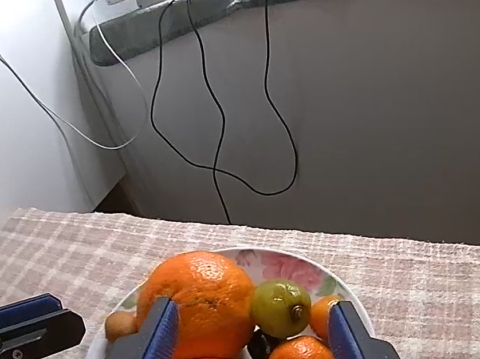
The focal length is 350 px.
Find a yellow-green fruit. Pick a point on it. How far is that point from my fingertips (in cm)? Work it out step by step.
Where the fingertips would meet: pixel (253, 315), depth ≈ 12.9 cm
Yellow-green fruit: pixel (281, 304), depth ≈ 18.0 cm
Forward = object depth − fingertip depth = 18.0 − 12.9 = 5.1 cm
Right of the fingertips ≈ 1.5 cm
Down from the fingertips ≈ 0.9 cm
Straight-line distance = √(forward² + right² + down²) = √(5.1² + 1.5² + 0.9²) = 5.4 cm
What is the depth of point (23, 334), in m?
0.13
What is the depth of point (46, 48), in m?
0.51
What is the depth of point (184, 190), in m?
0.72
